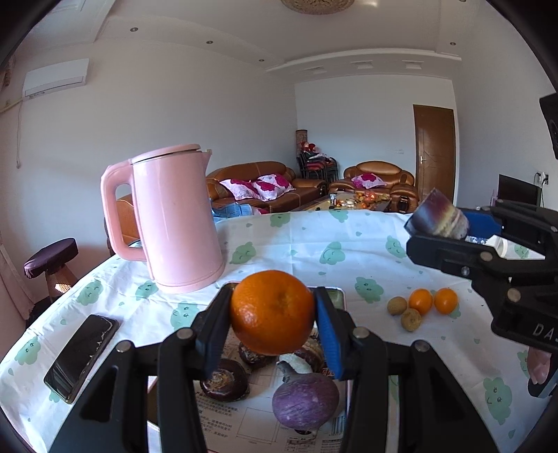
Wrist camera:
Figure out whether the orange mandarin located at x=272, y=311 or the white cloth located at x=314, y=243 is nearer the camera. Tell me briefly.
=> Going with the orange mandarin.
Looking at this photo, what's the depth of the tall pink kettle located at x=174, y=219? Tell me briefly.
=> 29.3cm or so.
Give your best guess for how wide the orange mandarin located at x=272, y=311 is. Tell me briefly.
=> Probably around 4.1cm.
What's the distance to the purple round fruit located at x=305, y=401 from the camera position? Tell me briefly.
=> I'd say 11.0cm.
